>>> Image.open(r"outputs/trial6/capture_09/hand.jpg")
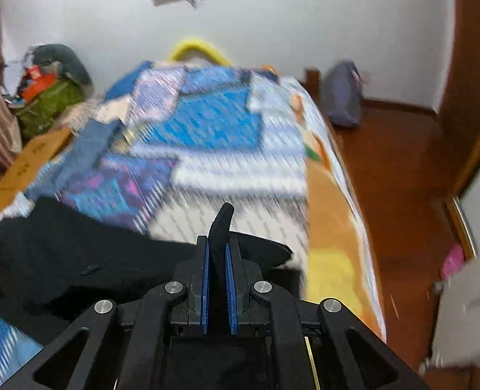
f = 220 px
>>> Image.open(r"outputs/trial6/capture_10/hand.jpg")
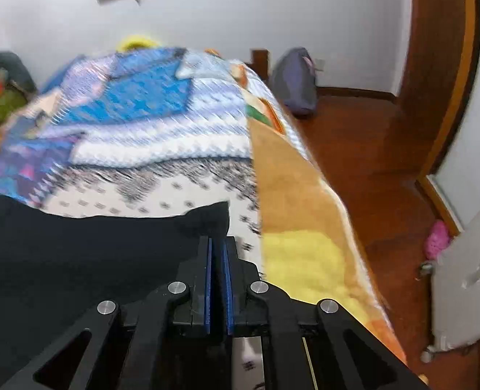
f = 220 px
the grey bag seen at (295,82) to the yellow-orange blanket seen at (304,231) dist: 130 centimetres
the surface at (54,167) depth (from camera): 22 centimetres
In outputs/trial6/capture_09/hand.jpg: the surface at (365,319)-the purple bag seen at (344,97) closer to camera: the surface at (365,319)
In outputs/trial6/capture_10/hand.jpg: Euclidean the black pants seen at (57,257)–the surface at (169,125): 23 centimetres
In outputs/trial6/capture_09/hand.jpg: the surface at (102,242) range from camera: 25 centimetres
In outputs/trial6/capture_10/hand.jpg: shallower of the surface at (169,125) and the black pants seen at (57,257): the black pants seen at (57,257)
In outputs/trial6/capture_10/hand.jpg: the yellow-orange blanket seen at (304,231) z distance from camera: 21 centimetres
